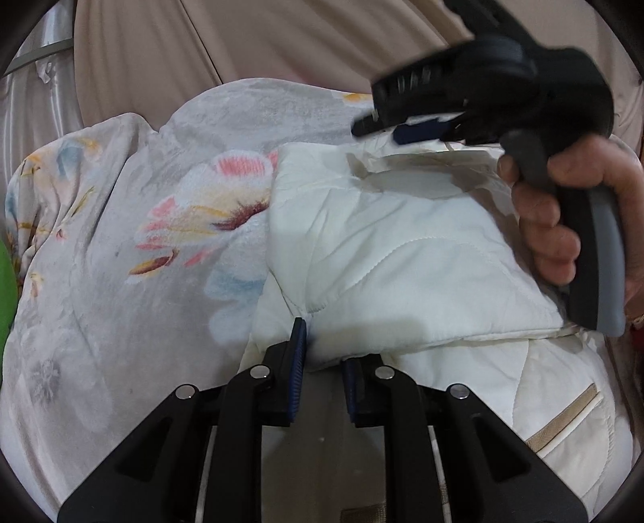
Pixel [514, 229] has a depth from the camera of 11.9 centimetres.
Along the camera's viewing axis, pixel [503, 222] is 12.0 centimetres out.
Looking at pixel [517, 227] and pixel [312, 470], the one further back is pixel [517, 227].
